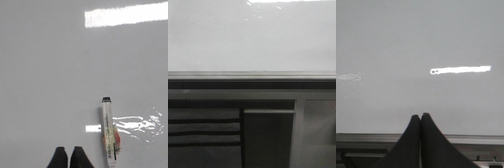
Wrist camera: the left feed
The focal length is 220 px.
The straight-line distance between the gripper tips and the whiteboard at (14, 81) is 325 millimetres.
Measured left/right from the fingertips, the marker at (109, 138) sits 72 millimetres right.
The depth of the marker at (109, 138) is 374 millimetres.
